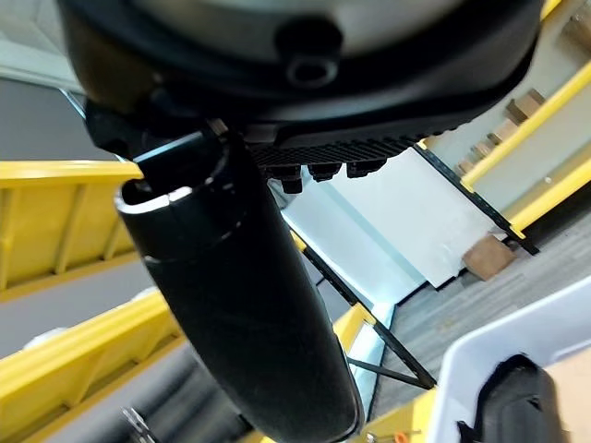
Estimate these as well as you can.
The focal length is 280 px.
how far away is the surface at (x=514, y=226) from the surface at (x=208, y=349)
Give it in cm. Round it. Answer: 190 centimetres
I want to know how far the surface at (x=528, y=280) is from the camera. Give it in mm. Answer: 1349 millimetres
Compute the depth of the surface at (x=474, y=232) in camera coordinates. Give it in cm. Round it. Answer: 185 centimetres
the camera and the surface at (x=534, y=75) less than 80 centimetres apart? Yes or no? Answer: no
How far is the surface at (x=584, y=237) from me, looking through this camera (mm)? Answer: 1262 millimetres
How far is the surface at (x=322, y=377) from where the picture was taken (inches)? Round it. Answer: 3 inches
